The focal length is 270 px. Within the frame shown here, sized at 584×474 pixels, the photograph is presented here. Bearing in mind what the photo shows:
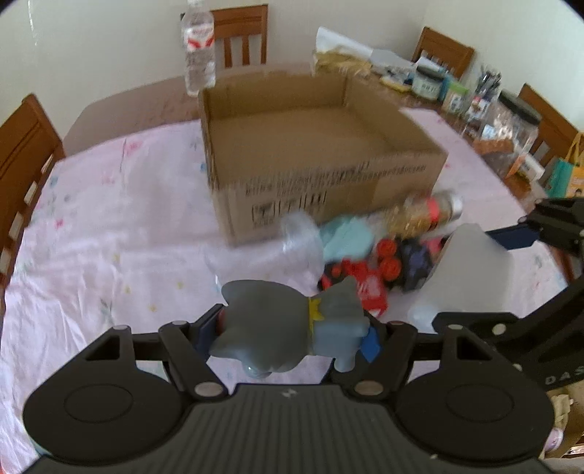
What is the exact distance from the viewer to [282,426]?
0.047 meters

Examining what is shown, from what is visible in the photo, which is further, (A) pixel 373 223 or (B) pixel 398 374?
(A) pixel 373 223

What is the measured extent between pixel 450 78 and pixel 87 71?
1.420 metres

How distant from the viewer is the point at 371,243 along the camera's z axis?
248 millimetres

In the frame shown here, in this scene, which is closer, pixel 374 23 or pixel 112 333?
pixel 112 333

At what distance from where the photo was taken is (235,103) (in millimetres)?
368

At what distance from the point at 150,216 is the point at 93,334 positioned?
0.462 ft

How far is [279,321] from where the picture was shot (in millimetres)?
122

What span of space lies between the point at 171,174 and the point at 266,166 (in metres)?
0.123

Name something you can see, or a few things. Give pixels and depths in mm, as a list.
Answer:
- grey elephant figurine (281, 328): 119 mm

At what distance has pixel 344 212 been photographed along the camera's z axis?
270mm

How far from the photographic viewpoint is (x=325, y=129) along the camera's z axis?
0.370m

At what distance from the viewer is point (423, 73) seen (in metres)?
0.474

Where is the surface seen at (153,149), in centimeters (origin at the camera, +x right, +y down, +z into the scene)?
(-19.8, -14.0, 34.6)

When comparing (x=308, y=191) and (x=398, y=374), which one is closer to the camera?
(x=398, y=374)

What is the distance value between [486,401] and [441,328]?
96mm

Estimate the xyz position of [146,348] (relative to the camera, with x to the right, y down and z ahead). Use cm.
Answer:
(-5.2, 3.8, 8.4)

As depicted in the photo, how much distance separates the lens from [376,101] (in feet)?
1.134
